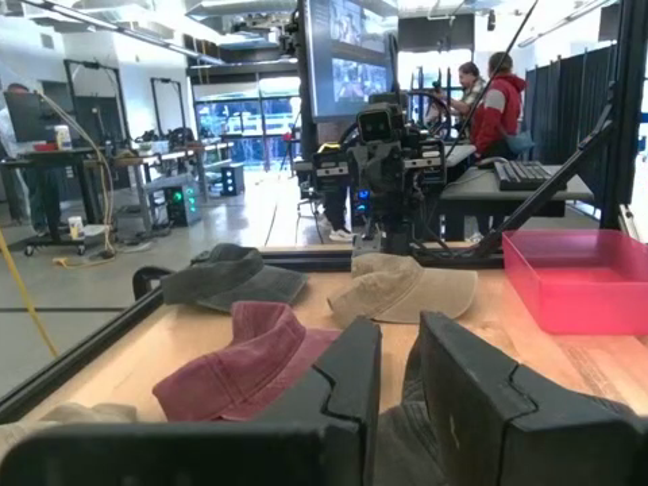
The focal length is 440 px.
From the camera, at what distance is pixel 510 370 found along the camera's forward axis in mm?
70

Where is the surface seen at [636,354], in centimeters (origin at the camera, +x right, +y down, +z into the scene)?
(33.6, 12.0, 44.3)

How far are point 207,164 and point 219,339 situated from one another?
560.2 centimetres

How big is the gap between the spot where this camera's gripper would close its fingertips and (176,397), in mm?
328

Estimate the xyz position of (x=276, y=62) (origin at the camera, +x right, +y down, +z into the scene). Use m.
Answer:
(-0.592, -2.258, 5.543)

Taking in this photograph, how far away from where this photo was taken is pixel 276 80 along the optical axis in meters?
5.52

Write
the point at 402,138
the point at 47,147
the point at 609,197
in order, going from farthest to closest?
1. the point at 47,147
2. the point at 609,197
3. the point at 402,138

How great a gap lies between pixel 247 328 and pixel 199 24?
5831 mm

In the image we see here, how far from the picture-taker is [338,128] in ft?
4.25

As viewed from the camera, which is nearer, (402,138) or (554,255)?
(402,138)

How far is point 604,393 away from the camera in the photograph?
1.265ft

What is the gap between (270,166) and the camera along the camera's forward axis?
5678mm

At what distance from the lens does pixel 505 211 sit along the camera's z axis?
41.88 inches

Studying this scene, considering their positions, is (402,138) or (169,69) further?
(169,69)

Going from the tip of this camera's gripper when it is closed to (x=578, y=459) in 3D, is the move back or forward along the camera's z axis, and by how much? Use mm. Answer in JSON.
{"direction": "back", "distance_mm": 68}

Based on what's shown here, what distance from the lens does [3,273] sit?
13.100 feet

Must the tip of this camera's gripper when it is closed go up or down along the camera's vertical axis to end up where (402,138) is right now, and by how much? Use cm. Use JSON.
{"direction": "up", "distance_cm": 16.7}

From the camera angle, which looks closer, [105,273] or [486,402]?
[486,402]

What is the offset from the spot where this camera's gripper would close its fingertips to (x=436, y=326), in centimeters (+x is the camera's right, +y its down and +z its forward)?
(0.7, -0.2, -1.5)

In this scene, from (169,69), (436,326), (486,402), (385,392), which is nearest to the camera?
(486,402)

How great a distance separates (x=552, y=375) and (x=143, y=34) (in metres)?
6.09

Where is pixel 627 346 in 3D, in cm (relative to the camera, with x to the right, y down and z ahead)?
(33.8, 11.5, 46.0)

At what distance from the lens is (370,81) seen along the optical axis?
4.752 feet

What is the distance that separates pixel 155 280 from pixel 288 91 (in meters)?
5.15

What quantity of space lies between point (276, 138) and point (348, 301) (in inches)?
206.53

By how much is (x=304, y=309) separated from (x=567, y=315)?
1.122ft

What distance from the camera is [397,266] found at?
24.85 inches
